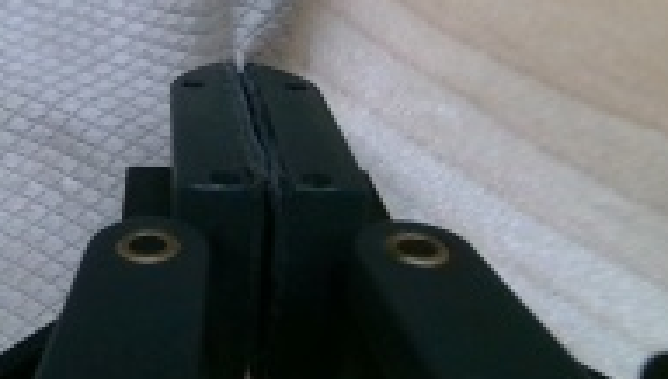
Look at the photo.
How far from the camera would you say the surface at (43, 151) is (cm)?
~11.3cm

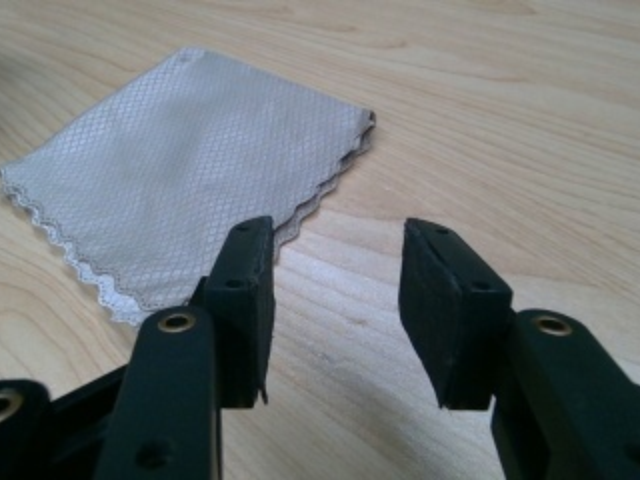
How far from the camera would you say the surface at (439, 327) is (cm)?
~7.5cm

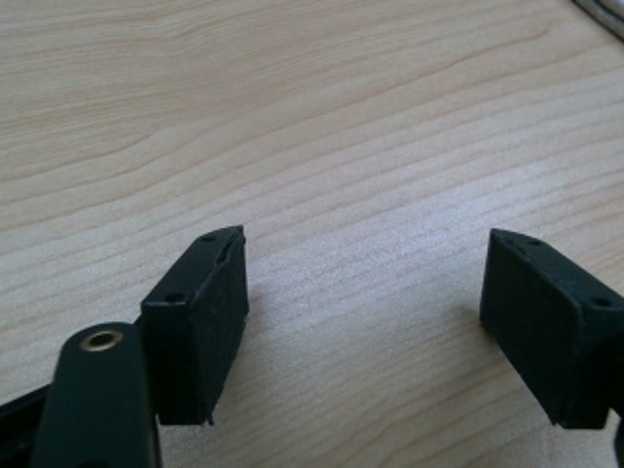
How far from the camera would you say the surface at (506, 252) is (cm)?
~8.2cm

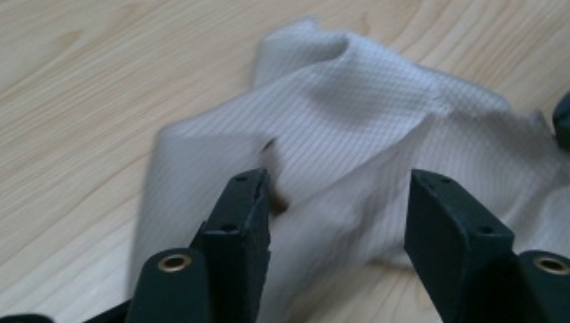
How far from the camera would you say the surface at (112, 159) is (cm)?
~17.5cm

